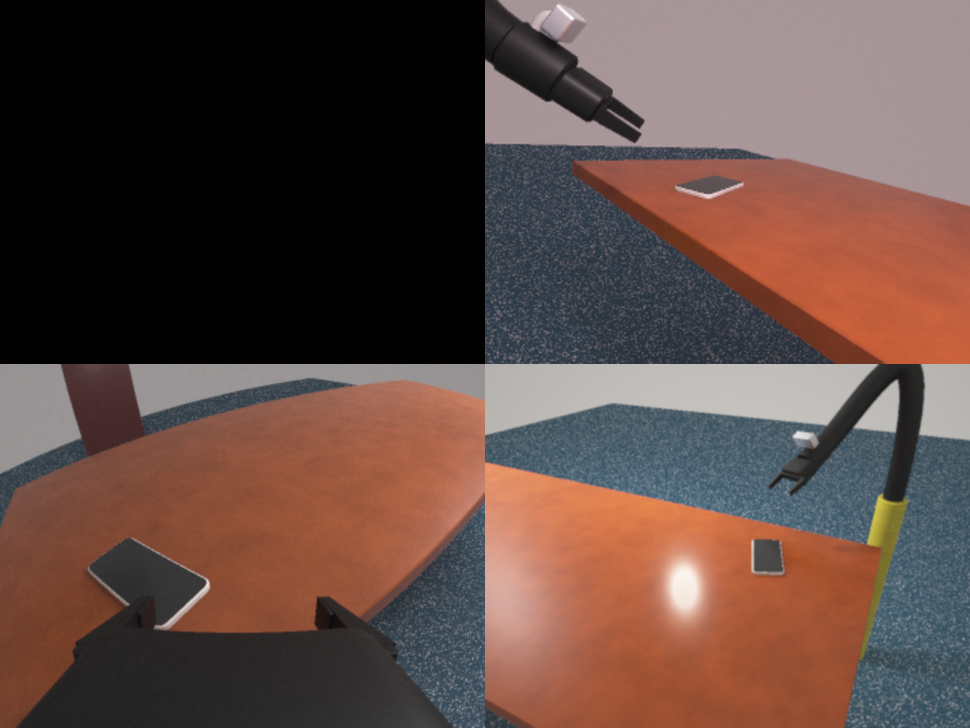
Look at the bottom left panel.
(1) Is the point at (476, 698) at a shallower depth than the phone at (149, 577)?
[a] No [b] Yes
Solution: [a]
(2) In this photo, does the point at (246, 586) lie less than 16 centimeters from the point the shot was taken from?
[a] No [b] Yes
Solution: [a]
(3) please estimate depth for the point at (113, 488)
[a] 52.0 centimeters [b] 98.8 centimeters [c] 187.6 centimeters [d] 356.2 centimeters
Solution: [a]
